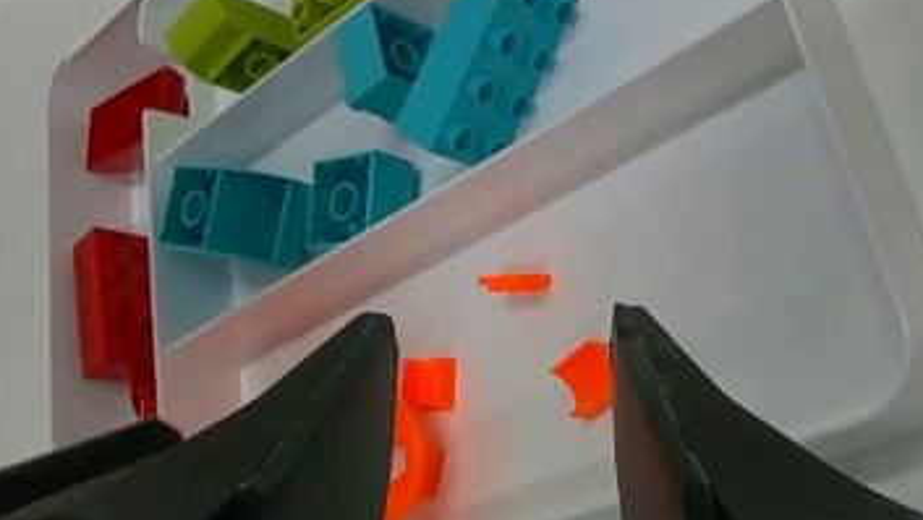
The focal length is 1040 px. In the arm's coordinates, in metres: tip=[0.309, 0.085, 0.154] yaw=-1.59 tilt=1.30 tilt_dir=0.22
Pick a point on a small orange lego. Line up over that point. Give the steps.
Small orange lego: at (589, 374)
Going straight down, the gripper lands at: (879, 418)
Error right in the image ≈ -0.081 m
Error up in the image ≈ 0.019 m
Image right, in the arm's axes = (cos(yaw), sin(yaw)) = (cos(-1.59), sin(-1.59)) = (-0.019, -1.000)
Image up, in the arm's axes = (-sin(yaw), cos(yaw)) = (1.000, -0.019)
Move = error right * image right + error up * image up = -0.081 * (-0.019, -1.000) + 0.019 * (1.000, -0.019) = (0.021, 0.081) m
Target = tip + move = (0.309, 0.085) + (0.021, 0.081) = (0.330, 0.166) m
Length of the move = sqrt(0.021^2 + 0.081^2) = 0.084 m
Already lined up (within 0.02 m)? 0.084 >= 0.02, so no
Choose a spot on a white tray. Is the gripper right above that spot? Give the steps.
White tray: at (699, 171)
Going straight down, the gripper lands at: (879, 418)
Error right in the image ≈ -0.041 m
Error up in the image ≈ 0.071 m
Image right, in the arm's axes = (cos(yaw), sin(yaw)) = (cos(-1.59), sin(-1.59)) = (-0.019, -1.000)
Image up, in the arm's axes = (-sin(yaw), cos(yaw)) = (1.000, -0.019)
Move = error right * image right + error up * image up = -0.041 * (-0.019, -1.000) + 0.071 * (1.000, -0.019) = (0.072, 0.040) m
Target = tip + move = (0.309, 0.085) + (0.072, 0.040) = (0.381, 0.125) m
Length of the move = sqrt(0.072^2 + 0.040^2) = 0.082 m
Lined up (within 0.02 m)? 0.082 >= 0.02, so no
